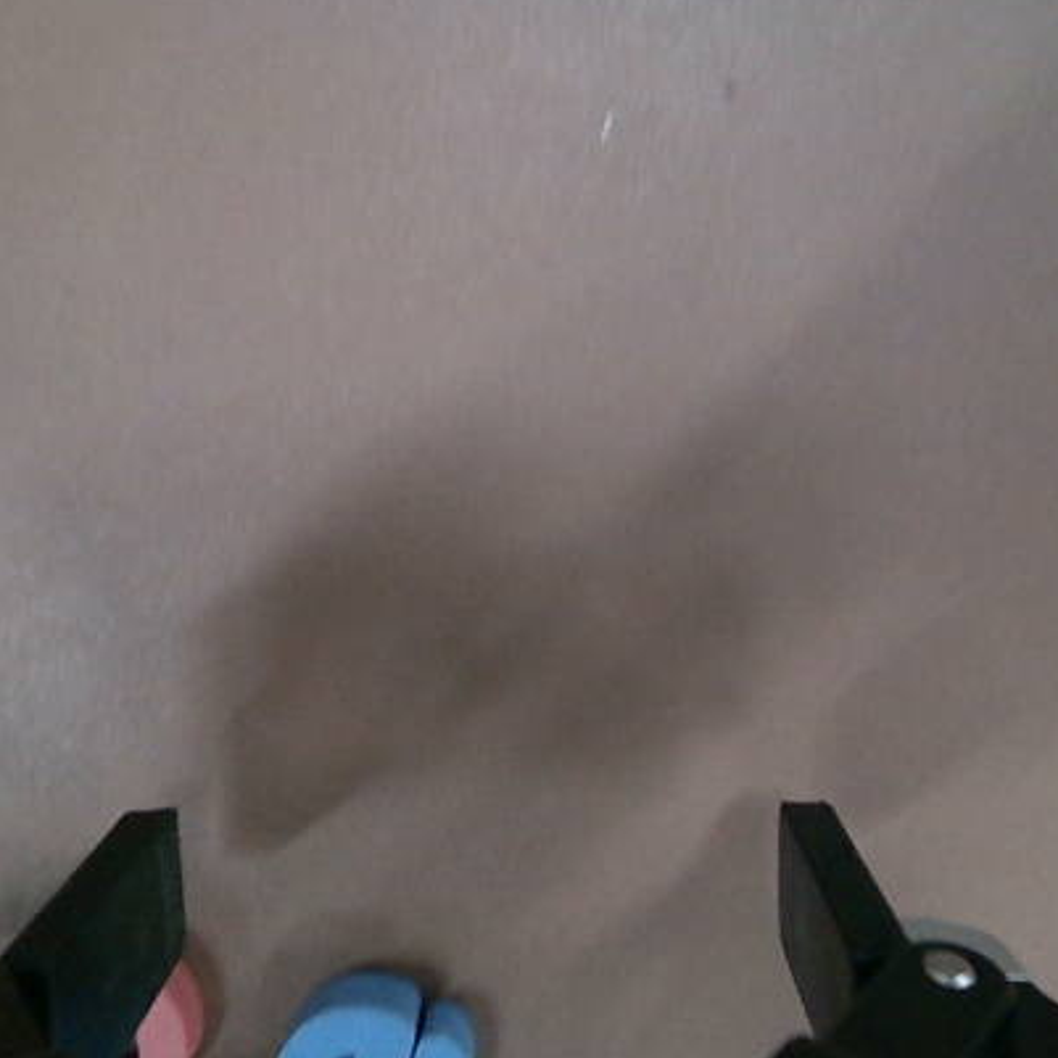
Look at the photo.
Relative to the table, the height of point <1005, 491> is 0.00 meters.
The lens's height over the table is 0.15 meters.
